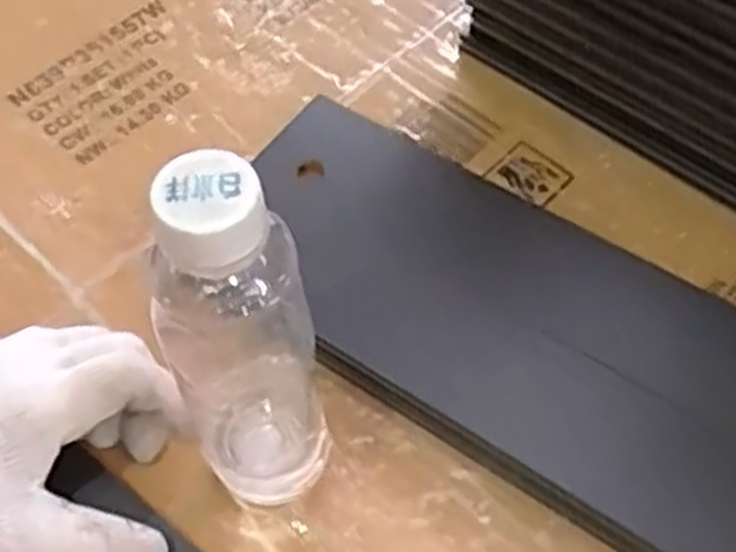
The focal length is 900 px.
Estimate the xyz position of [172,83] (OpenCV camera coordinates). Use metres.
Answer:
(-0.116, -0.114, 0.533)

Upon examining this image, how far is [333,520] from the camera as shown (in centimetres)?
39.7

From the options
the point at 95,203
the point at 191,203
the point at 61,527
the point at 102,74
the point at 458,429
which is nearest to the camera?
the point at 191,203

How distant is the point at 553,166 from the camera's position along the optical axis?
49.6 centimetres

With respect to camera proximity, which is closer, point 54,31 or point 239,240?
point 239,240

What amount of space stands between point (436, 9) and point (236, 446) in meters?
0.303

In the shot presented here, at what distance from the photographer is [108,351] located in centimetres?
38.1

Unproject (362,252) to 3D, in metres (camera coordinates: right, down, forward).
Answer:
(-0.004, -0.015, 0.561)

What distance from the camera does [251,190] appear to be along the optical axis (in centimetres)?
26.2

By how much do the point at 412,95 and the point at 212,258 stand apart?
29.0cm

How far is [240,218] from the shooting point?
25.7 cm

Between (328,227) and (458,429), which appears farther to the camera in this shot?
(328,227)

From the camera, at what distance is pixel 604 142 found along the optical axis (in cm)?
50.1

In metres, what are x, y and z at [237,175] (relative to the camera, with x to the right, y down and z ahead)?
(-0.038, -0.029, 0.262)

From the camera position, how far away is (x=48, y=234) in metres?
0.480

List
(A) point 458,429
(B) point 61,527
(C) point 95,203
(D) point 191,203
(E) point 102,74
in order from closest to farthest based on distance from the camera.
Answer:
1. (D) point 191,203
2. (B) point 61,527
3. (A) point 458,429
4. (C) point 95,203
5. (E) point 102,74

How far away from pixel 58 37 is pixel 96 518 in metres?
0.322

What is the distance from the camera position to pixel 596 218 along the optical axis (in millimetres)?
481

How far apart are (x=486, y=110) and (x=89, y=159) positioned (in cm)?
22.7

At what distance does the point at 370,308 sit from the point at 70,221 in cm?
19.7

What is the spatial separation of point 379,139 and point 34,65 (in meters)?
0.215

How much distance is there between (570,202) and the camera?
1.587 ft

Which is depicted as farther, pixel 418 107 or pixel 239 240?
pixel 418 107
